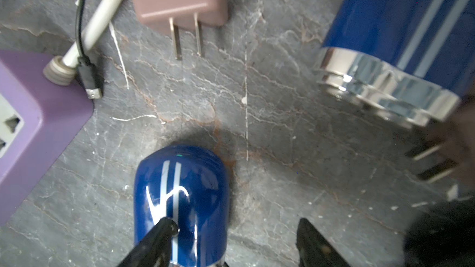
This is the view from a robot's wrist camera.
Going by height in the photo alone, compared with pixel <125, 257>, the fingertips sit higher.
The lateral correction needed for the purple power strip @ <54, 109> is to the left.
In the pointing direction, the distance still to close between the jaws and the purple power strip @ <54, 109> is 0.03 m.
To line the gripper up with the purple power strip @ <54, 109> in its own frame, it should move 0.10 m to the left and 0.05 m up.
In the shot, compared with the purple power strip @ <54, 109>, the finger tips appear lower.
